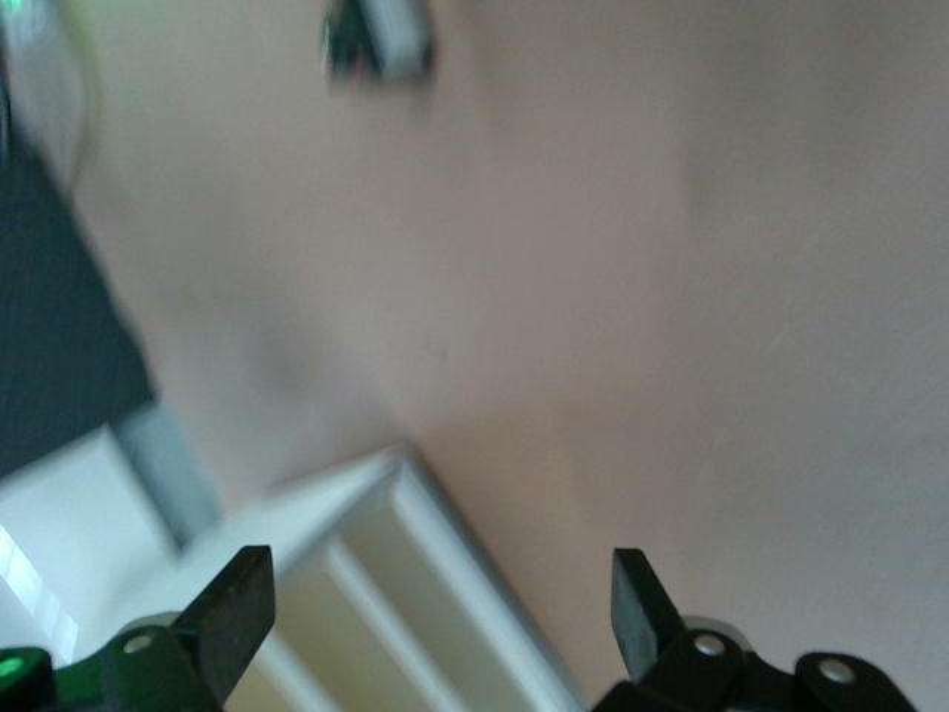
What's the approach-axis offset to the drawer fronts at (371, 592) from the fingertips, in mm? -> Still 218 mm.
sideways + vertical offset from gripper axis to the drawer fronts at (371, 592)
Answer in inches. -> Move 2.5 in left and 4.5 in down.
